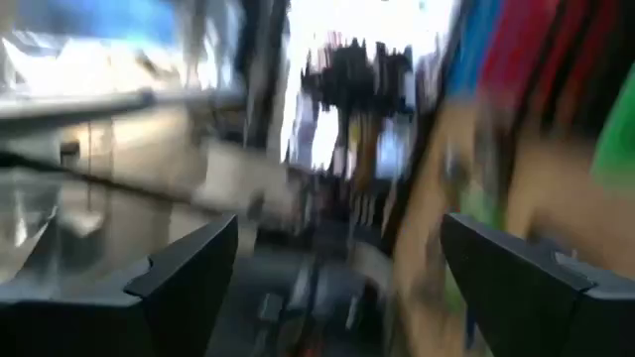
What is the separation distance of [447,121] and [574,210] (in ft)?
1.131

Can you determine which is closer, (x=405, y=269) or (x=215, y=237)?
(x=215, y=237)

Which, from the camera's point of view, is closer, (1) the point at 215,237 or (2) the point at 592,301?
(2) the point at 592,301

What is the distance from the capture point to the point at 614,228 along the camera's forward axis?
0.766 ft

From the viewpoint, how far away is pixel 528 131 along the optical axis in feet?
1.160

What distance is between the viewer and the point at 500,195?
0.381m

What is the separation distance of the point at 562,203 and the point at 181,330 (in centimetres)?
33.1

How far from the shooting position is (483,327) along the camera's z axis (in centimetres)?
8.6

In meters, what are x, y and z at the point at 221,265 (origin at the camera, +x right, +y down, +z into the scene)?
(-0.027, 0.024, 0.091)

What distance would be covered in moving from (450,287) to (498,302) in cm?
42.4

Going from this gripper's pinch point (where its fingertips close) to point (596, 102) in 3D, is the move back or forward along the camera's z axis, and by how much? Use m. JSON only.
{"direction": "forward", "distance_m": 0.159}

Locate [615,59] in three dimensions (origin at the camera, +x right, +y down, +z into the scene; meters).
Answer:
(0.240, -0.097, 0.257)

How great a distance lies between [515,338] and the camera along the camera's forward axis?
7.4cm

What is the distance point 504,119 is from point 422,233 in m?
0.272

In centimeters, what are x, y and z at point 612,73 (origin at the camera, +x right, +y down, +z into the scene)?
(23.8, -8.5, 25.7)

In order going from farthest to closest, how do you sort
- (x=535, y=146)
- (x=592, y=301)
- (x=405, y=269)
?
(x=405, y=269) > (x=535, y=146) > (x=592, y=301)

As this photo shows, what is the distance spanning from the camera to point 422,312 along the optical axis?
539 millimetres

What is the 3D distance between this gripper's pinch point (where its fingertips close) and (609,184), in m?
0.253

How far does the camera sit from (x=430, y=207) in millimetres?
592

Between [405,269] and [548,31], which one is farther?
[405,269]

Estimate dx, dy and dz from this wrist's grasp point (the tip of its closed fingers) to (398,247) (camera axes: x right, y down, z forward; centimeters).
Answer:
(17.7, 13.6, 62.8)

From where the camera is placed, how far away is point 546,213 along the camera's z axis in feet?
0.996

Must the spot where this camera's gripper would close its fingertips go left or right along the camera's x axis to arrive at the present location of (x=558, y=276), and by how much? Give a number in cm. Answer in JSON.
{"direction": "right", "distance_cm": 3.8}

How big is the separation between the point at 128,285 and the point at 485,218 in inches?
16.63

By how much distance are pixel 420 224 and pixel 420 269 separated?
0.087 metres

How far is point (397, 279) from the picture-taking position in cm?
70.3

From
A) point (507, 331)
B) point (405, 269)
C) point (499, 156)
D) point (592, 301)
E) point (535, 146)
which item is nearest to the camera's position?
point (592, 301)
